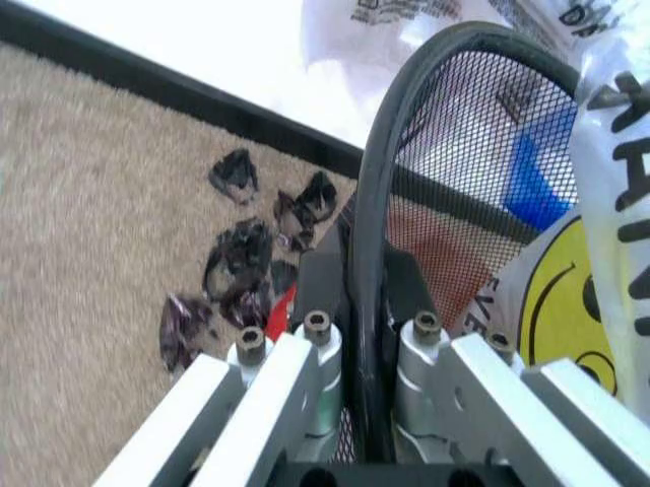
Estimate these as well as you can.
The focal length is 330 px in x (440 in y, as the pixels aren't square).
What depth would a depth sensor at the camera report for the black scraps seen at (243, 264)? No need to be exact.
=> 0.41 m
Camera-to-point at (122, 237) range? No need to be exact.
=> 0.36 m
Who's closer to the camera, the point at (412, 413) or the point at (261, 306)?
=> The point at (412, 413)
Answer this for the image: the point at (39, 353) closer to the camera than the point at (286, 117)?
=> Yes
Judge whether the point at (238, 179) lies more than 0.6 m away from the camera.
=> No
